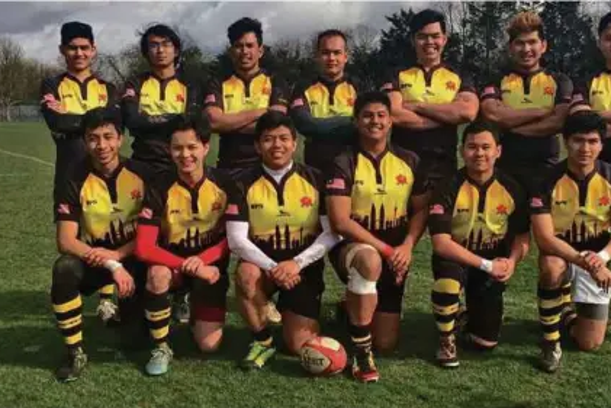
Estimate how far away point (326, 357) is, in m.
4.328
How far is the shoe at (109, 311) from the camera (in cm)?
547.7
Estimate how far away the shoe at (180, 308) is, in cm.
558.6
